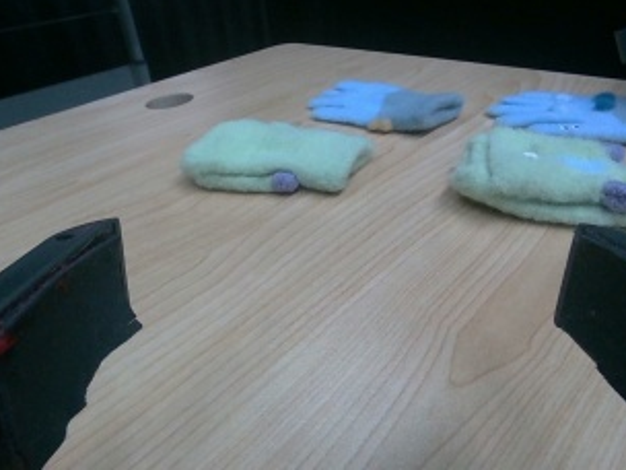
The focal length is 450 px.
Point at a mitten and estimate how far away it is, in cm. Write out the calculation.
Location: (254, 155)
Endpoints: (184, 153), (367, 160)
Size in pixels = sqrt((367 - 184)^2 + (160 - 153)^2) = 183 px
Real size: about 11.7 cm
Distance = focal length * real size / size in pixels = 450 * 11.7 / 183 = 28.8 cm
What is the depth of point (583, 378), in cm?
14.7
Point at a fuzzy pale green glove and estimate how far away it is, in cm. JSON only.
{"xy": [550, 178], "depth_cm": 21.5}
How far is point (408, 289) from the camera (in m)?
0.19
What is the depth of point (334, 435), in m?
0.14
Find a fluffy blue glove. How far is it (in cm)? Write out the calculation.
Location: (377, 106)
Endpoints: (309, 101), (459, 113)
Size in pixels = sqrt((459 - 309)^2 + (113 - 101)^2) = 150 px
Real size: about 12.8 cm
Distance = focal length * real size / size in pixels = 450 * 12.8 / 150 = 38.4 cm
